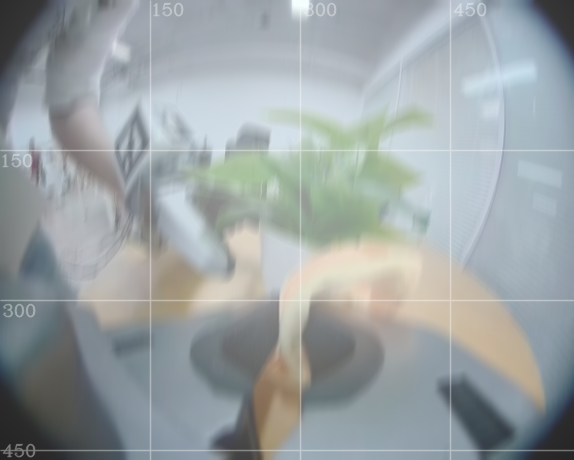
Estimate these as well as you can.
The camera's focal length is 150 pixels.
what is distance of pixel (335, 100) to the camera 79.2 inches
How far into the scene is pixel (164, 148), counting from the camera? 4.0 inches
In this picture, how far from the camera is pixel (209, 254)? 3.9 inches
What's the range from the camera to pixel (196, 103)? 87.3 inches
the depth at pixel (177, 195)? 4.4 inches
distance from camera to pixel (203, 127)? 94.4 inches
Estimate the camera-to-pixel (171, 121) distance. 4.6 inches
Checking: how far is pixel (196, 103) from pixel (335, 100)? 112.4 inches
